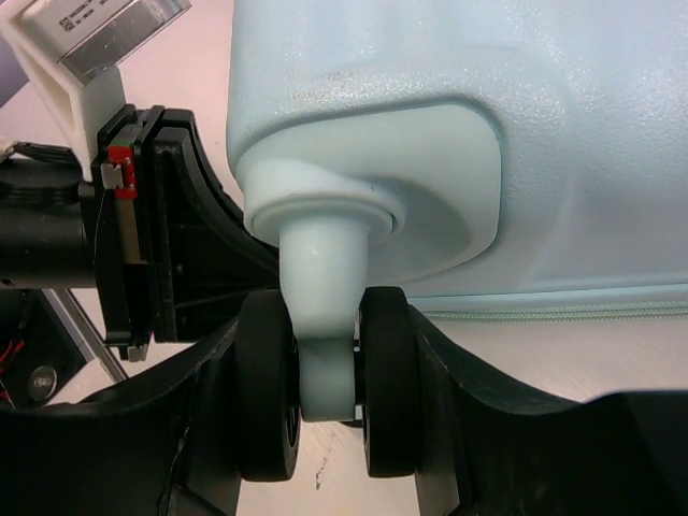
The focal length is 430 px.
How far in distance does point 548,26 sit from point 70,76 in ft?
0.48

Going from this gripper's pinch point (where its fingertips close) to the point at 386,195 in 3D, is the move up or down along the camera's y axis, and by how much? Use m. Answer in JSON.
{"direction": "up", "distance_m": 0.037}

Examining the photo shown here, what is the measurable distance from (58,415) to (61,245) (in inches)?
6.55

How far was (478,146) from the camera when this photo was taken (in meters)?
0.11

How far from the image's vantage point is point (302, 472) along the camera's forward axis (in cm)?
30.7

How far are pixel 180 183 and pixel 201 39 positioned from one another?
36.5 cm

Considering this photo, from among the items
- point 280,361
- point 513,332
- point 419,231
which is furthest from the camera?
point 513,332

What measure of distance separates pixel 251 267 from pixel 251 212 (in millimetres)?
98

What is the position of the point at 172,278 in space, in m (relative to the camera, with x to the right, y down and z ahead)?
(-0.078, 0.008, 0.191)

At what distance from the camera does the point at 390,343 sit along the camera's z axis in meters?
0.11

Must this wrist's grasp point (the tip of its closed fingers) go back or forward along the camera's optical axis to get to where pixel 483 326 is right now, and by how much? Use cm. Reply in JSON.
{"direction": "forward", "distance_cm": 15.5}

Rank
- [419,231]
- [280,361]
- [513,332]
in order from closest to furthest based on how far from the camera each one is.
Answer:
[280,361], [419,231], [513,332]

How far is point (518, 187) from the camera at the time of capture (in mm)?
123

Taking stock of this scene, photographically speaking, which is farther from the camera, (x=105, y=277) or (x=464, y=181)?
(x=105, y=277)

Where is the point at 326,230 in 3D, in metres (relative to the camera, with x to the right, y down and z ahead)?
(-0.005, -0.008, 0.111)

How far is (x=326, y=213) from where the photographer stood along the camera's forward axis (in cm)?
11.0

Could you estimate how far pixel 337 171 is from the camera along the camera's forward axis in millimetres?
106

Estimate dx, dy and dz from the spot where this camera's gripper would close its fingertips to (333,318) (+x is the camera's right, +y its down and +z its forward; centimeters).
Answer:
(0.2, -0.4, -3.9)

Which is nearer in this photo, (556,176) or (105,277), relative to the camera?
(556,176)

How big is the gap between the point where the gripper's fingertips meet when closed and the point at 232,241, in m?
0.07

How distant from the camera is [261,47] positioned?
105 mm

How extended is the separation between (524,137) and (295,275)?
2.75 inches

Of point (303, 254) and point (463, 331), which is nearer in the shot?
point (303, 254)

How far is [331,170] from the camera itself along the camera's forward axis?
10.6cm

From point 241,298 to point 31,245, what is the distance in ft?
0.29

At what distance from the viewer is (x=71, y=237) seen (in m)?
0.17

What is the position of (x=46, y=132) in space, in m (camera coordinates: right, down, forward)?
(-0.338, -0.145, 0.474)
